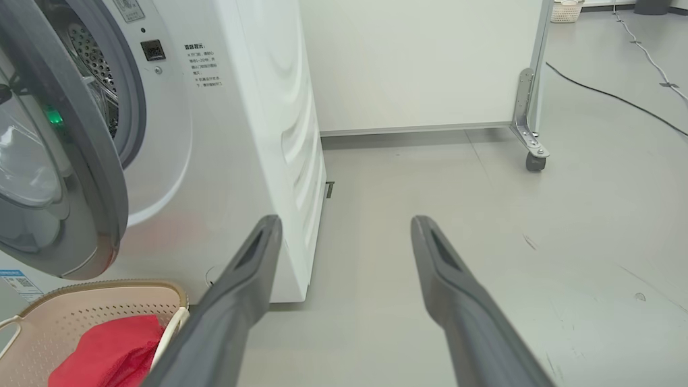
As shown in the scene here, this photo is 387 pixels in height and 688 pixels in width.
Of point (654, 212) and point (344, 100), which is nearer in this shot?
point (654, 212)

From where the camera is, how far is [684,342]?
1.591 ft

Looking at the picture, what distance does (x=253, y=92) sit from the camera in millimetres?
389

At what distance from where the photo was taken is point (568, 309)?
1.826 ft

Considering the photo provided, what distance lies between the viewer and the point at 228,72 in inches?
13.96

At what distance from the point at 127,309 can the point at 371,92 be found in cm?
76.7

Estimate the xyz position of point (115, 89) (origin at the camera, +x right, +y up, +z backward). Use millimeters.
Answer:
(-278, 126, -400)

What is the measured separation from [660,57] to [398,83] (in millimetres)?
1448

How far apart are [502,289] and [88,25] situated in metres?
0.704

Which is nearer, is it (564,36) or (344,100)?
(344,100)

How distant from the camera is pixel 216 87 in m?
0.363

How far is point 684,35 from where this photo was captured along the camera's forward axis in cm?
179.0

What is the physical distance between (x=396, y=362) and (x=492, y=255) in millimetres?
308

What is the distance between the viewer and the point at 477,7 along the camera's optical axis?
0.811 m

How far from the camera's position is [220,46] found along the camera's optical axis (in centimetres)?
34.0

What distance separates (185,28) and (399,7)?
630 mm

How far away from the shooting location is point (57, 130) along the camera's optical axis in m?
0.249

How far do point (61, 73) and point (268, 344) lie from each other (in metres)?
0.470

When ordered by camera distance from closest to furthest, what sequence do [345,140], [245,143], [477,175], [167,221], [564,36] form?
1. [245,143]
2. [167,221]
3. [477,175]
4. [345,140]
5. [564,36]

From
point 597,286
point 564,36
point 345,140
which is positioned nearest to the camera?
point 597,286

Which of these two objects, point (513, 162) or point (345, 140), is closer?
point (513, 162)

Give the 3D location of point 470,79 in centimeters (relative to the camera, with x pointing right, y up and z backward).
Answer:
(32.9, 30.0, -91.2)

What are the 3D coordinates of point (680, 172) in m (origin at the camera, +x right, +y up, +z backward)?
(0.840, 0.052, -0.838)
